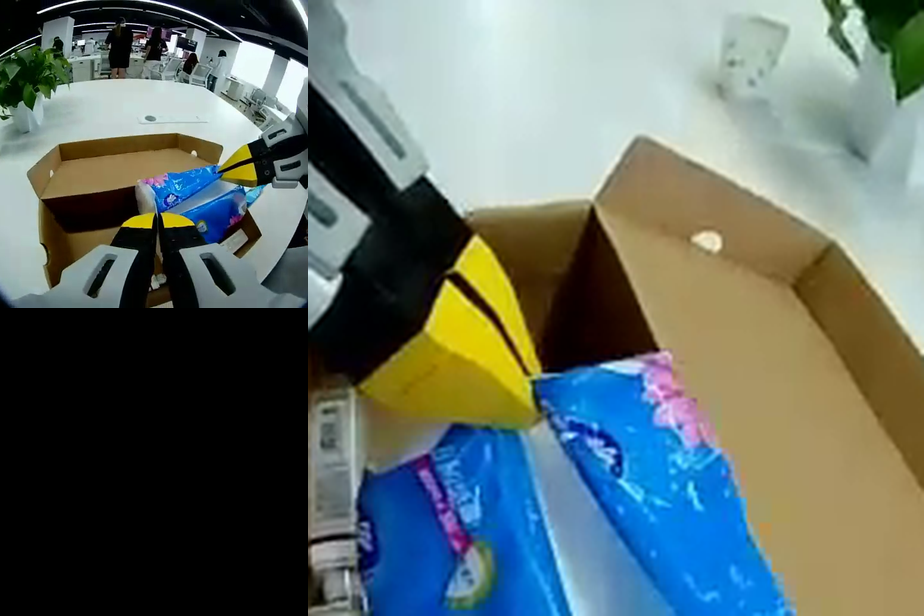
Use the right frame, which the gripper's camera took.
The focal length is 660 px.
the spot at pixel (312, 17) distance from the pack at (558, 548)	14.5 cm
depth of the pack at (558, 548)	14.4 cm
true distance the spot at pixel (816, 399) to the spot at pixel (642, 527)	17.1 cm
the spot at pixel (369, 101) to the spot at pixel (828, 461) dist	21.6 cm
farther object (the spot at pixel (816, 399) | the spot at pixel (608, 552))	The spot at pixel (816, 399)
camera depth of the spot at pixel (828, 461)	25.5 cm
